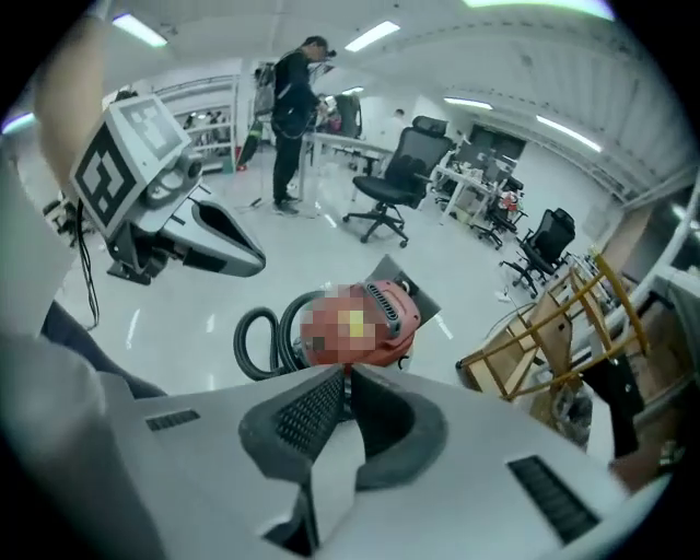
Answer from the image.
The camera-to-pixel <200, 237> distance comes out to 0.11m.
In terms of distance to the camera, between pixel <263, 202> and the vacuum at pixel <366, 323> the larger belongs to pixel <263, 202>.
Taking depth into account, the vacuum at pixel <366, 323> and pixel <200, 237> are 0.32m apart.
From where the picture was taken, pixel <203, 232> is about 0.11m away.
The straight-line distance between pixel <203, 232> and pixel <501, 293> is 2.05m.
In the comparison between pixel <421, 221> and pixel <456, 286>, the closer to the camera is pixel <456, 286>.
